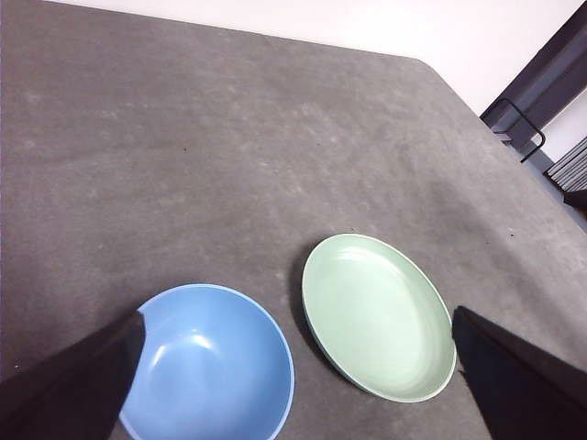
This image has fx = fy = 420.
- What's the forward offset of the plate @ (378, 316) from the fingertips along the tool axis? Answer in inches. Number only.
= 12
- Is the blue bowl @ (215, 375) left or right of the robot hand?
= left
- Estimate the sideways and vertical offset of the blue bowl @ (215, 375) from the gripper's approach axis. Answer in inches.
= left 3 and down 7
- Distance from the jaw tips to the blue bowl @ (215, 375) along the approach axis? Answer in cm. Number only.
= 18
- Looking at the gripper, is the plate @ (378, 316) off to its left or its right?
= right
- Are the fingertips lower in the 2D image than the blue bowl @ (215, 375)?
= no
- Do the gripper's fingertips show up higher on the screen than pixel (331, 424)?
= yes
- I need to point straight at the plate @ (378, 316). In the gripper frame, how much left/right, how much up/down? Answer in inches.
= right 4 and down 8
